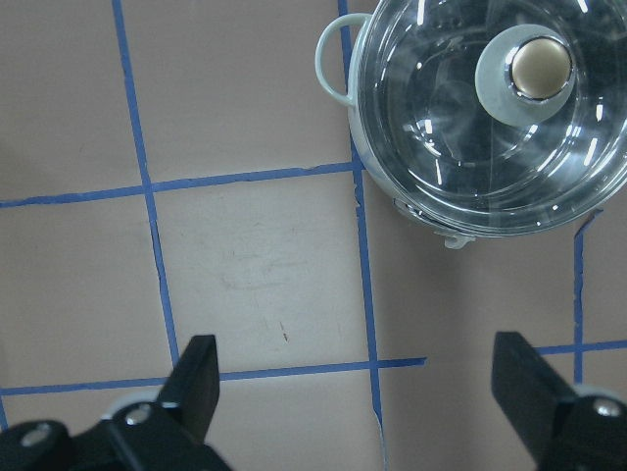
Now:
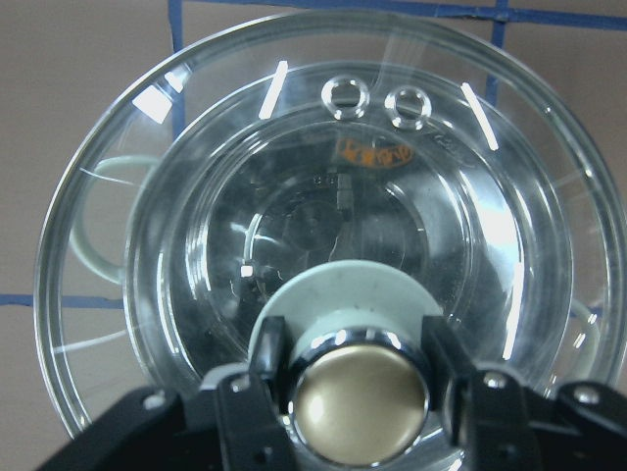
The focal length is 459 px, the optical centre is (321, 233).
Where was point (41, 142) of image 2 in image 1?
[252, 57]
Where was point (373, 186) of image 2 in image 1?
out of view
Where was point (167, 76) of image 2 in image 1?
out of view
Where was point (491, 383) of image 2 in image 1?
moved
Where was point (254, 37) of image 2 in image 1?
out of view
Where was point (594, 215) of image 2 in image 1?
out of view
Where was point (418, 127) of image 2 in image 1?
out of view
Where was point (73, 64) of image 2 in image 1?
out of view
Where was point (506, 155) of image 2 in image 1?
out of view
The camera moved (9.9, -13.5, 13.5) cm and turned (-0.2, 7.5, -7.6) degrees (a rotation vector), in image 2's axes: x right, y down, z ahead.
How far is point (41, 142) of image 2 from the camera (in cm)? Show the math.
Match in image 1: (252, 57)
Lens distortion: small
Without the rotation = (252, 57) rotated by (0.2, -7.5, 7.6) degrees = (214, 39)
Shift in x = 214 - 41 = 173 px
Pixels from centre = 214 - 321 = -107 px
Depth = (focal length * move right - pixels from centre * move ahead) / shift = (459 * 9.9 - (-107) * 13.5) / 173 = (4544.1 - (-1444.5)) / 173 = 5988.6 / 173 = 34.6 cm
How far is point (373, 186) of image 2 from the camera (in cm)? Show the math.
Match in image 1: out of view, so can't triangulate
Depth ~ 22.1 cm
